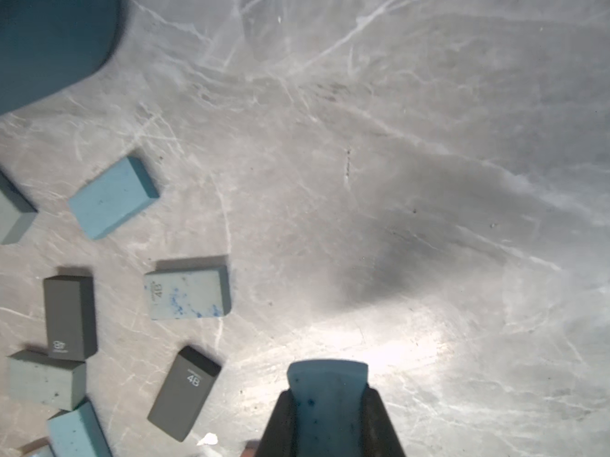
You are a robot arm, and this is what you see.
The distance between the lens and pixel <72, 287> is 18.8 centimeters.
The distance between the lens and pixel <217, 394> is 18.6 centimeters.
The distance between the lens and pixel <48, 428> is 20.2 centimeters.
